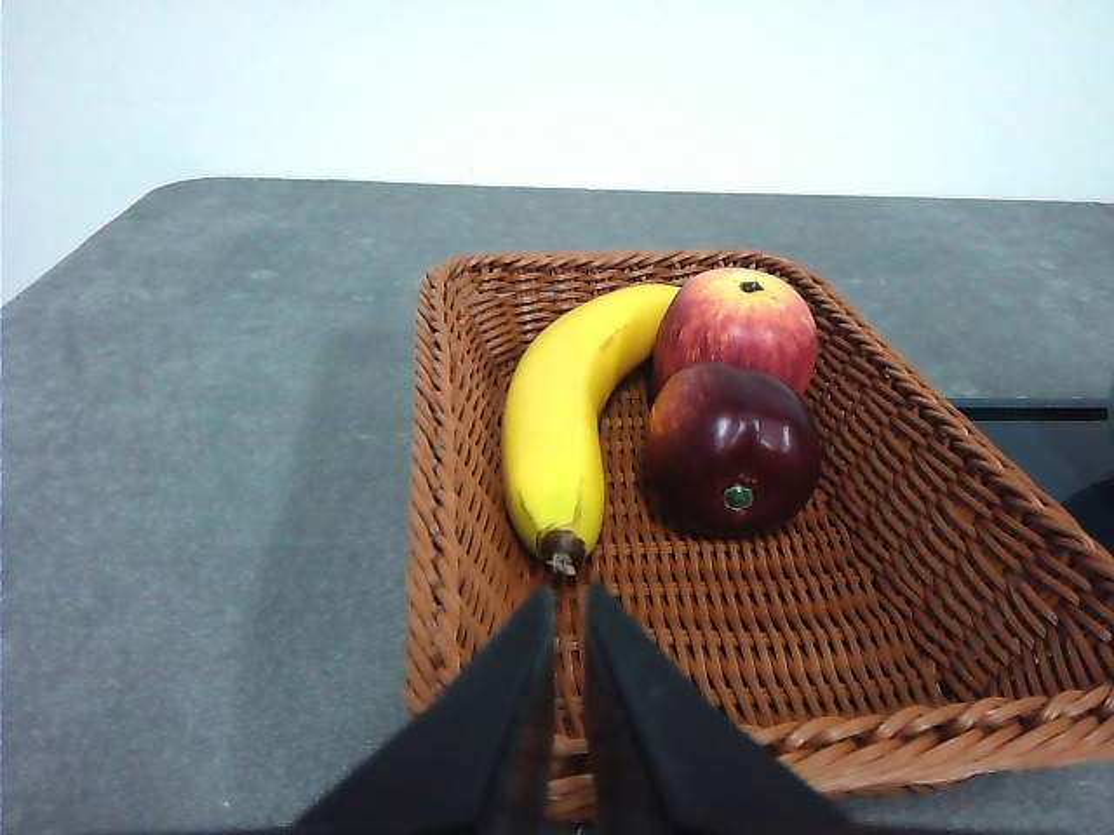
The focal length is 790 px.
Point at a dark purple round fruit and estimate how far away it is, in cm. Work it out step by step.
Pixel: (733, 444)
Edges: (644, 447), (818, 447)
Size in the image = 818 - 644 = 174 px
Actual size: about 6.2 cm
Distance from the camera = focal length * actual size / size in the image = 790 * 6.2 / 174 = 28.1 cm
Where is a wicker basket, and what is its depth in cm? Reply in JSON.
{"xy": [911, 639], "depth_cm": 26.4}
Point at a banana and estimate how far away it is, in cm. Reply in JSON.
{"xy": [570, 369], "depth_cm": 32.1}
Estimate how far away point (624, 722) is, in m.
0.083
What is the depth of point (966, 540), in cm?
25.8
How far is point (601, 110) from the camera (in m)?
0.681
